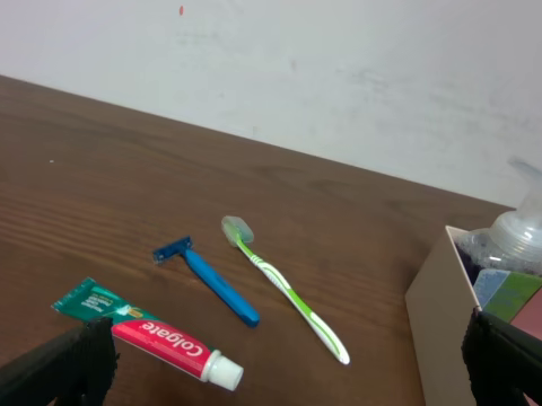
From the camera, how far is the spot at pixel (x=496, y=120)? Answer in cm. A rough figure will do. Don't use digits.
Fifty-six centimetres.
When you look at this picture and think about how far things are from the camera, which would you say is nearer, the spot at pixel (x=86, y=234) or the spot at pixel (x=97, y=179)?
The spot at pixel (x=86, y=234).
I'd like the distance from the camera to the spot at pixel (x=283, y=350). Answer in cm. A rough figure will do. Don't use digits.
Twenty-nine centimetres.
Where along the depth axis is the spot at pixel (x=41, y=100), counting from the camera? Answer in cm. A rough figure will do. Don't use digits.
Fifty-eight centimetres.
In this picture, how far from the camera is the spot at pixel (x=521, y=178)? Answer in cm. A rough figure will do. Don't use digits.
Sixty centimetres.
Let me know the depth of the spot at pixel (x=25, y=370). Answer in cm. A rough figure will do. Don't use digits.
Seven centimetres.
